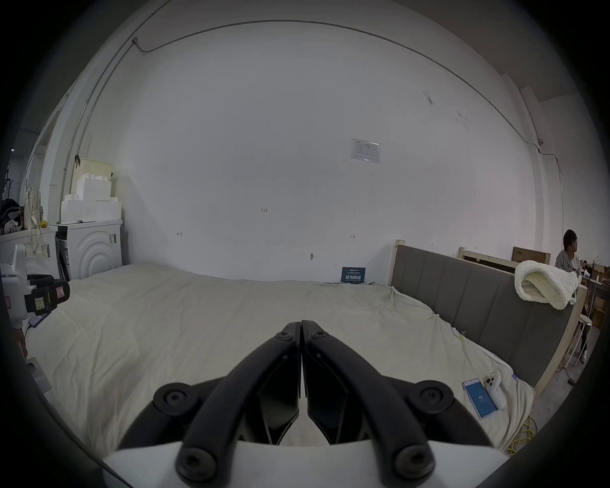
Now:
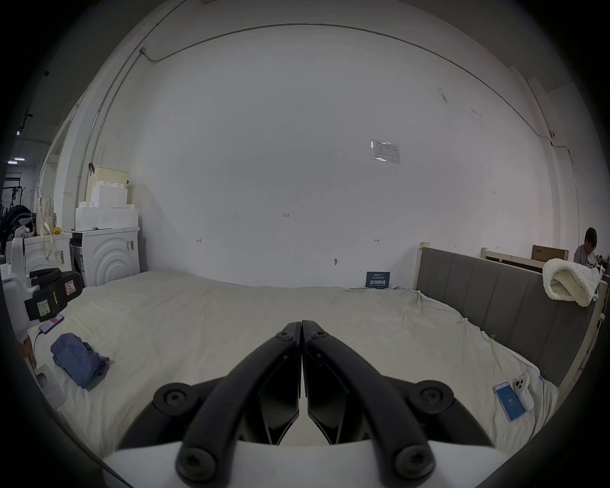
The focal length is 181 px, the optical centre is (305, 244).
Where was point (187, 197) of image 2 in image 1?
[169, 190]
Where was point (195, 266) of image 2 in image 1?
[175, 259]
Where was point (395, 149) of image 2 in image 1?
[375, 148]
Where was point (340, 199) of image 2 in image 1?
[317, 195]
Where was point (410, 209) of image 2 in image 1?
[386, 207]
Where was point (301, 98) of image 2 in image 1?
[285, 95]
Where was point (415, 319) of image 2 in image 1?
[386, 313]
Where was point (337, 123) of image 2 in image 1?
[319, 121]
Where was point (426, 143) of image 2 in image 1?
[407, 143]
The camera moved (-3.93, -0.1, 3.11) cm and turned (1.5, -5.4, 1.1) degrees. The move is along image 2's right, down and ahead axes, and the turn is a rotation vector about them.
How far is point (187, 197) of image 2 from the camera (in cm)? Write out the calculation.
Same point in image 1: (169, 190)
Lens distortion: too large to triangulate
Estimated depth ≈ 113.1 cm
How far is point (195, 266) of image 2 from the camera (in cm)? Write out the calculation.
Same point in image 1: (175, 259)
Lens distortion: too large to triangulate
Estimated depth ≈ 117.9 cm
